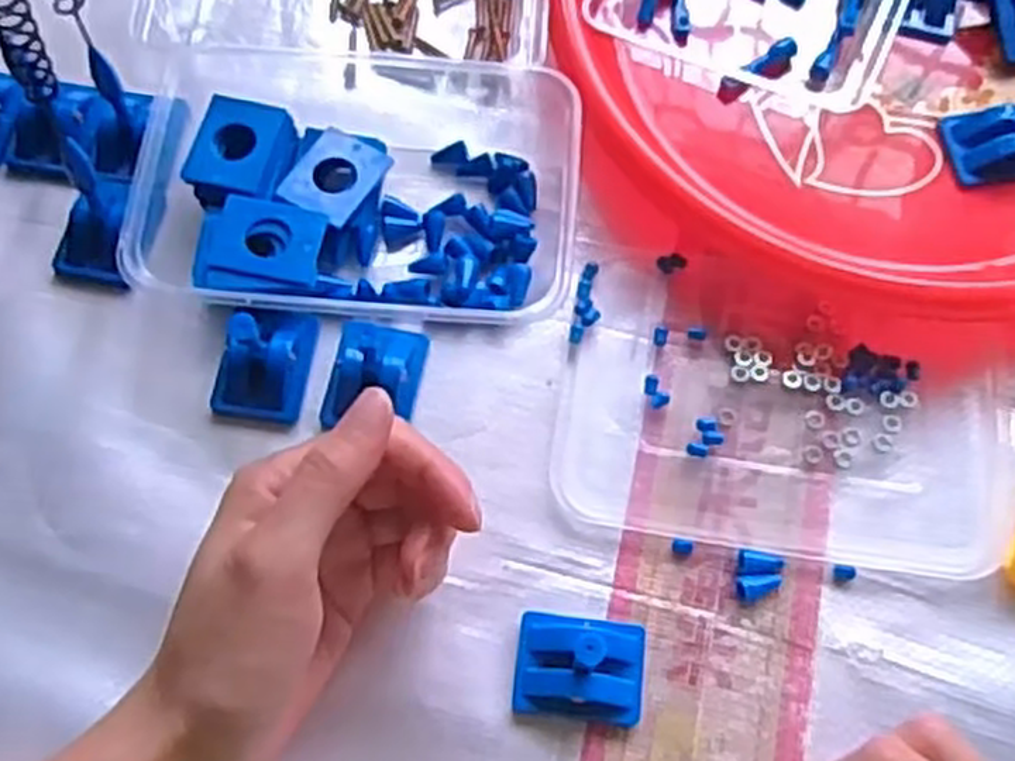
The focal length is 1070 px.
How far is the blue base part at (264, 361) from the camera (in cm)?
39.8
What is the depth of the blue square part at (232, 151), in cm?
43.1
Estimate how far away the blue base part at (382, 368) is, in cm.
40.3
